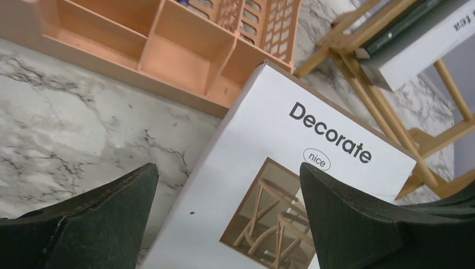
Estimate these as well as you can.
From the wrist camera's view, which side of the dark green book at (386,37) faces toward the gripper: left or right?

left

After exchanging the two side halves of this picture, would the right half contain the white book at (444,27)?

no

